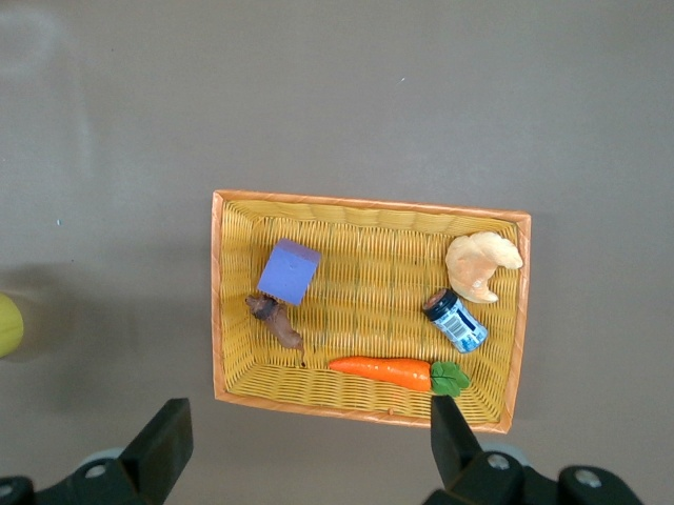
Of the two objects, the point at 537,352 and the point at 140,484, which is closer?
the point at 140,484

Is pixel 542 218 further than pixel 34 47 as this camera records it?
No

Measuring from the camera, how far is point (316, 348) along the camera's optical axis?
587 mm

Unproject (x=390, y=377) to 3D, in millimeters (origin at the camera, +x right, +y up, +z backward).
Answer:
(70, -169, -559)

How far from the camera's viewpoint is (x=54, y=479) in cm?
66.3

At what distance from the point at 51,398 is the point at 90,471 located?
0.70 meters

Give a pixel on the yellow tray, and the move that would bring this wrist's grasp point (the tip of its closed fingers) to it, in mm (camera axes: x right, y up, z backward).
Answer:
(370, 217), offset (50, 107, -358)

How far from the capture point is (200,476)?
2.098 feet

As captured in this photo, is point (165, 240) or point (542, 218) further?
point (165, 240)

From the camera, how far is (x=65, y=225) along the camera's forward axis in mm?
609

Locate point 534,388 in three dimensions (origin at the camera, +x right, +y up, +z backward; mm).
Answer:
(276, -191, -574)

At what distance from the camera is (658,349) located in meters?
0.55

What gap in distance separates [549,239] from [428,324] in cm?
20.0

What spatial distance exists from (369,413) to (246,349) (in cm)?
19.3

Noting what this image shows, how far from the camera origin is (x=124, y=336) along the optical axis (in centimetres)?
62.2

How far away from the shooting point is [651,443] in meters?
0.57

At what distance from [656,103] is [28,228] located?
0.90 metres

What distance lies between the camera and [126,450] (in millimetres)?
115
